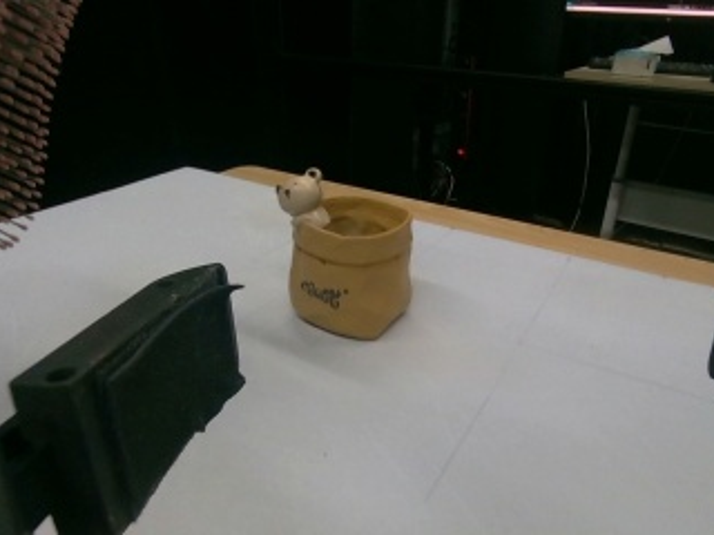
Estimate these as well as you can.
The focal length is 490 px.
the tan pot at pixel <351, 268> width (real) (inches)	3.1
